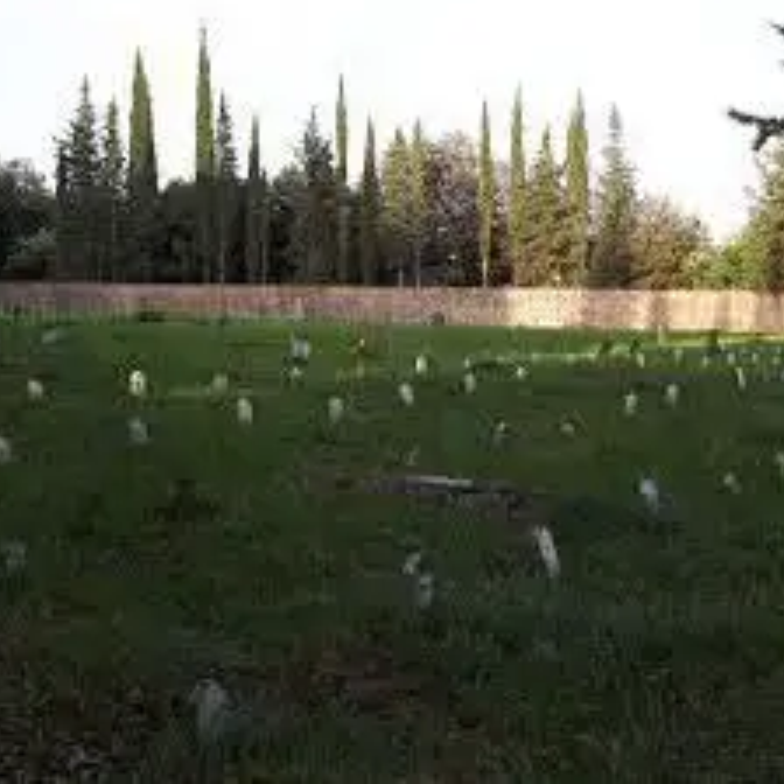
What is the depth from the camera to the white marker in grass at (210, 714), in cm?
625.8
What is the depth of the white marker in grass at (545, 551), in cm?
954.7
